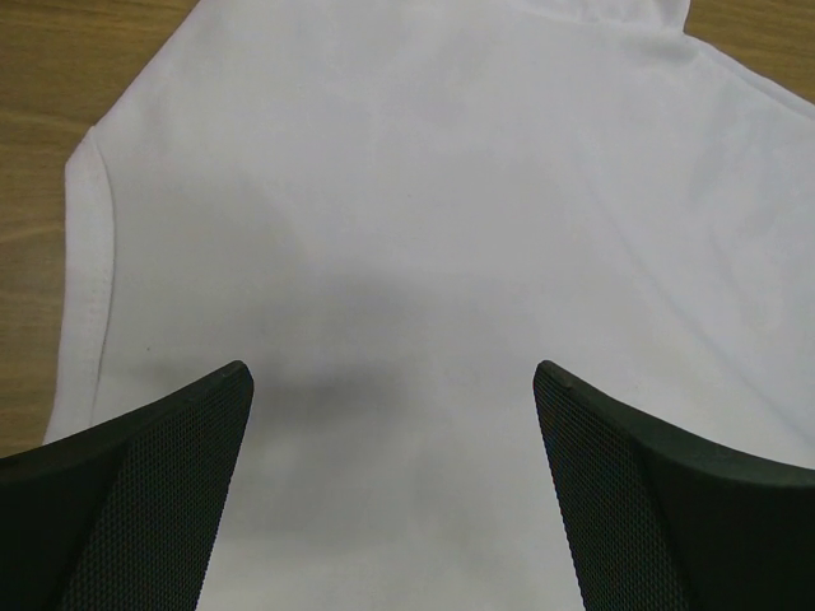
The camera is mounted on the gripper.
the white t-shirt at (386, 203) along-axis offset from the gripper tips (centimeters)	8.9
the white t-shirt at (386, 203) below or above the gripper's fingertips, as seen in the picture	above
